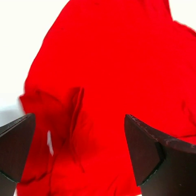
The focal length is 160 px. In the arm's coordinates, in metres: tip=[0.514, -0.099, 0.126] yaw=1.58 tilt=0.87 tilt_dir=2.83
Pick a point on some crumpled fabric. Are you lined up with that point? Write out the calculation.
Crumpled fabric: at (92, 106)
Spot straight below the gripper: (57, 105)
Gap right in the picture ≈ 0.058 m
Gap up in the picture ≈ -0.003 m
Picture right, in the arm's axes = (cos(yaw), sin(yaw)) = (cos(1.58), sin(1.58)) = (-0.009, 1.000)
Picture up, in the arm's axes = (-sin(yaw), cos(yaw)) = (-1.000, -0.009)
Move = gap right · picture right + gap up · picture up = 0.058 · (-0.009, 1.000) + (-0.003) · (-1.000, -0.009) = (0.002, 0.058) m
New position = tip + move = (0.514, -0.099) + (0.002, 0.058) = (0.516, -0.041) m
Length of the move = √(0.002² + 0.058²) = 0.058 m
Lined up (within 0.02 m)? 0.058 ≥ 0.02, so no
